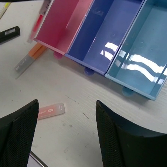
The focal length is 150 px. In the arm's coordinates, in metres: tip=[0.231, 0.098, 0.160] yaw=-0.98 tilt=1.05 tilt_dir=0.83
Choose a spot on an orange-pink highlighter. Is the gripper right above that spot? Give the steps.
Orange-pink highlighter: at (50, 110)
Going straight down, the gripper lands at: (97, 103)
Offset right in the picture ≈ -0.101 m
Offset up in the picture ≈ -0.014 m
Picture right, in the arm's axes = (cos(yaw), sin(yaw)) = (cos(-0.98), sin(-0.98)) = (0.557, -0.830)
Picture up, in the arm's axes = (-sin(yaw), cos(yaw)) = (0.830, 0.557)
Move = offset right · picture right + offset up · picture up = -0.101 · (0.557, -0.830) + (-0.014) · (0.830, 0.557) = (-0.068, 0.076) m
New position = tip + move = (0.231, 0.098) + (-0.068, 0.076) = (0.163, 0.174) m
Length of the move = √((-0.068)² + 0.076²) = 0.102 m
Lined up (within 0.02 m)? 0.102 ≥ 0.02, so no
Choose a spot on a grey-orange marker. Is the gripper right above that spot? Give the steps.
Grey-orange marker: at (28, 59)
Going straight down, the gripper lands at: (97, 103)
Offset right in the picture ≈ -0.163 m
Offset up in the picture ≈ 0.103 m
Picture right, in the arm's axes = (cos(yaw), sin(yaw)) = (cos(-0.98), sin(-0.98)) = (0.557, -0.830)
Picture up, in the arm's axes = (-sin(yaw), cos(yaw)) = (0.830, 0.557)
Move = offset right · picture right + offset up · picture up = -0.163 · (0.557, -0.830) + 0.103 · (0.830, 0.557) = (-0.005, 0.193) m
New position = tip + move = (0.231, 0.098) + (-0.005, 0.193) = (0.226, 0.291) m
Length of the move = √((-0.005)² + 0.193²) = 0.193 m
Lined up (within 0.02 m)? 0.193 ≥ 0.02, so no
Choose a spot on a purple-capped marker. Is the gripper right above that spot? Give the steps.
Purple-capped marker: at (2, 36)
Going straight down, the gripper lands at: (97, 103)
Offset right in the picture ≈ -0.250 m
Offset up in the picture ≈ 0.177 m
Picture right, in the arm's axes = (cos(yaw), sin(yaw)) = (cos(-0.98), sin(-0.98)) = (0.557, -0.830)
Picture up, in the arm's axes = (-sin(yaw), cos(yaw)) = (0.830, 0.557)
Move = offset right · picture right + offset up · picture up = -0.250 · (0.557, -0.830) + 0.177 · (0.830, 0.557) = (0.008, 0.306) m
New position = tip + move = (0.231, 0.098) + (0.008, 0.306) = (0.239, 0.404) m
Length of the move = √(0.008² + 0.306²) = 0.306 m
Lined up (within 0.02 m)? 0.306 ≥ 0.02, so no
